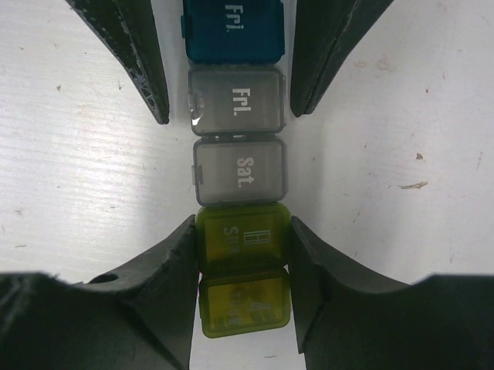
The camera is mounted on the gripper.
Q1. lateral delta fingertips to the lid located at (239, 99)
A1. Left 0.2 centimeters

Q2. Teleop check — nudging the hand 0.97 centimeters forward, would it still be short of the lid located at (239, 99)? (Y/N)
A2. Y

